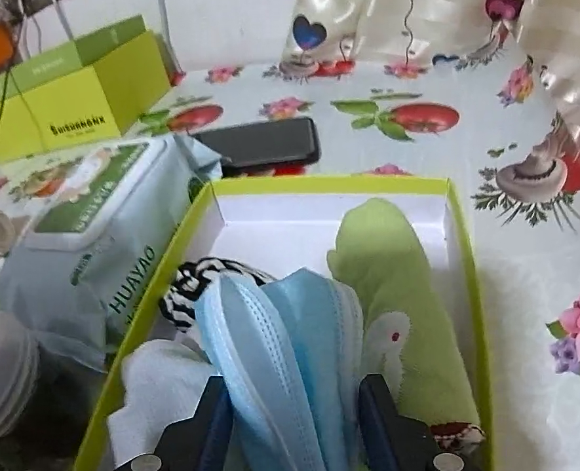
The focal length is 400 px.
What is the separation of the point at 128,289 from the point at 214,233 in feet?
0.260

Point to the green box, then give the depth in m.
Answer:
(464, 257), 0.182 m

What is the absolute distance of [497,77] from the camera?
0.349m

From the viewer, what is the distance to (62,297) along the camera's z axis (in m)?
0.172

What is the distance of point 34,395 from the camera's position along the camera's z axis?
0.456ft

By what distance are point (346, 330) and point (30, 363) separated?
13.5 centimetres

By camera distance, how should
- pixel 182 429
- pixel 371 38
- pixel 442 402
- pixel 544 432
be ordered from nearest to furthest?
pixel 182 429
pixel 442 402
pixel 544 432
pixel 371 38

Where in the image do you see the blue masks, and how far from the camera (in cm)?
(294, 362), 10.0 cm

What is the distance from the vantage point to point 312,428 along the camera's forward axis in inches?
3.68

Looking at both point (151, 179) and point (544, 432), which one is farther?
point (151, 179)

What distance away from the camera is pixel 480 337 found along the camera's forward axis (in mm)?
145

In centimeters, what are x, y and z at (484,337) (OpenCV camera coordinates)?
(7.7, 3.9, 14.2)

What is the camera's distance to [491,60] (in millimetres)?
375

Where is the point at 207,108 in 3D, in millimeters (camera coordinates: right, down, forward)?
(-95, -149, 446)

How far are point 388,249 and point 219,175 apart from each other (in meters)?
0.160

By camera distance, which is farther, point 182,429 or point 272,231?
point 272,231

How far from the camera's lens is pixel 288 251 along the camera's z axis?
0.239 m

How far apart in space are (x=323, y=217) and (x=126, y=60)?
1.162 ft

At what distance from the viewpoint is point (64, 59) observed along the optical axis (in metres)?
0.374
